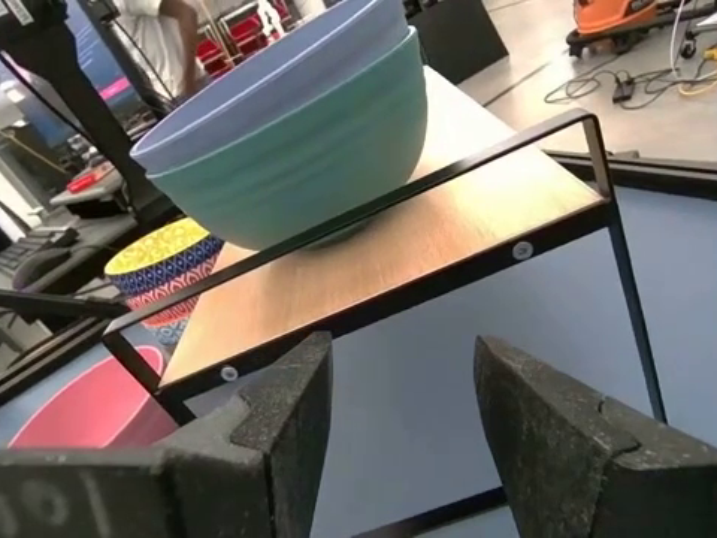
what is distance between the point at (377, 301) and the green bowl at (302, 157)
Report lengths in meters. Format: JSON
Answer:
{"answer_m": 0.068}
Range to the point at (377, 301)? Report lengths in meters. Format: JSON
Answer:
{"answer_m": 0.201}
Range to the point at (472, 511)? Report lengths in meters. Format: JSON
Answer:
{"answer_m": 0.268}
